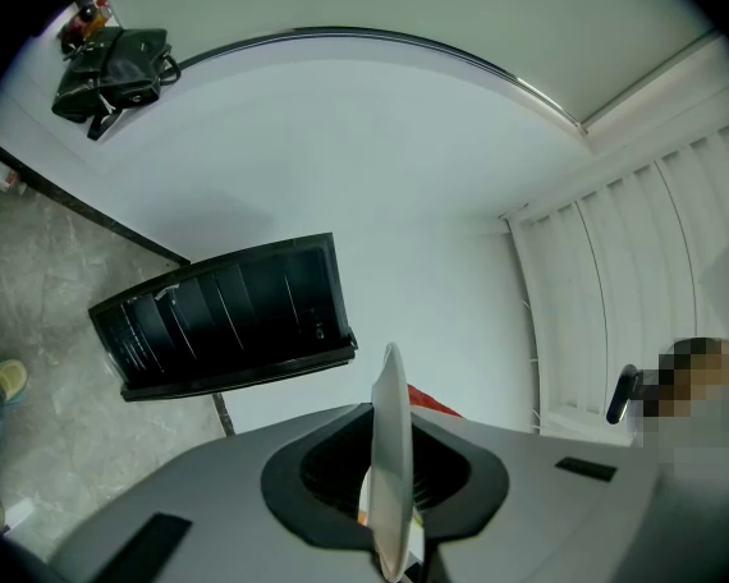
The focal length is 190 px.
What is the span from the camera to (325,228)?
123.5 cm

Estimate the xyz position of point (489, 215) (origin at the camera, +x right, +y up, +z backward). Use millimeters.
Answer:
(1092, 697, -1472)

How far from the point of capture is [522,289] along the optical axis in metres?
1.484

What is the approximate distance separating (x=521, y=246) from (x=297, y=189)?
1.827m

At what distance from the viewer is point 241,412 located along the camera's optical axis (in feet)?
3.594

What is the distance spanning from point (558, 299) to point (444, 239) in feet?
3.840

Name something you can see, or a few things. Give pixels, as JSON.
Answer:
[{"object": "plate", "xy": [389, 454]}]

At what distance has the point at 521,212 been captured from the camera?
136.5 centimetres

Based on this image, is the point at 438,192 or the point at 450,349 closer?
the point at 438,192

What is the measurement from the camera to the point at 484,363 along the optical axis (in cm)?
132.7

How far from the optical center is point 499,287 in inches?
57.25

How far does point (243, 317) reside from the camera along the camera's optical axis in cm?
76.3

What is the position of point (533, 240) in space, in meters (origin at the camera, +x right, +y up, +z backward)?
(1.555, 0.501, -1.401)

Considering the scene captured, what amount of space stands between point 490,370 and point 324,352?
1.447m

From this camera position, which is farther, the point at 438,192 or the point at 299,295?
the point at 438,192

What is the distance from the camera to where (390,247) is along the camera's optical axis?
4.481 ft

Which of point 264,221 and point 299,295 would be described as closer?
point 299,295

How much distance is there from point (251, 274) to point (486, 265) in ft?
5.496
